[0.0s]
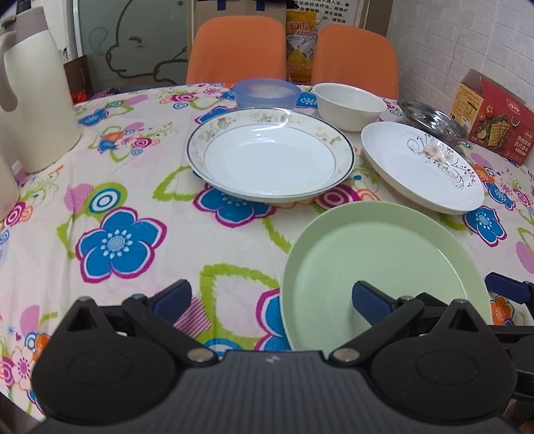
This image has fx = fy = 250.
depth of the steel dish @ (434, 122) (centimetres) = 37
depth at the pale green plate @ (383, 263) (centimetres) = 19
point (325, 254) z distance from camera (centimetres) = 19
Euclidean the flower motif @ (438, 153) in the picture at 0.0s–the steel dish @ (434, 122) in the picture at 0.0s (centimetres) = 12
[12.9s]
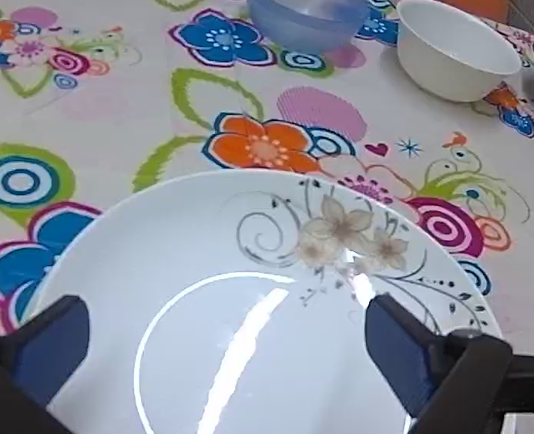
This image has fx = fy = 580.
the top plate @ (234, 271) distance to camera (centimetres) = 23
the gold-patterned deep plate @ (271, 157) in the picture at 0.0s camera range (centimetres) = 28
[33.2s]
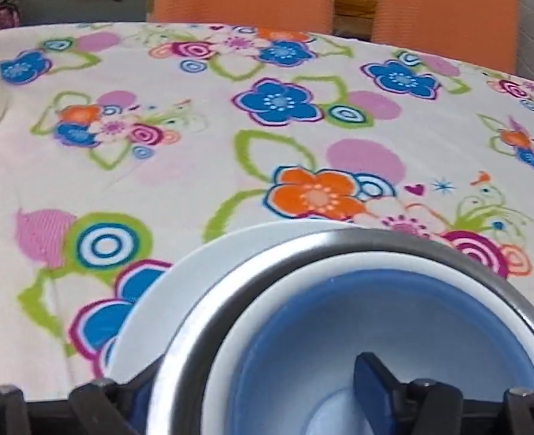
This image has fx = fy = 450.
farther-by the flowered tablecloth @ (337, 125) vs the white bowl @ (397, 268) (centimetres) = 24
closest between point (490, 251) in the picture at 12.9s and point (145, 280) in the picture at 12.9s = point (145, 280) in the picture at 12.9s
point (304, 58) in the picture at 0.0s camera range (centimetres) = 105
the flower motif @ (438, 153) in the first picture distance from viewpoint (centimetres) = 31
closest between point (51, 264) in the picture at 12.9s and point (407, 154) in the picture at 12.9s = point (51, 264) in the picture at 12.9s
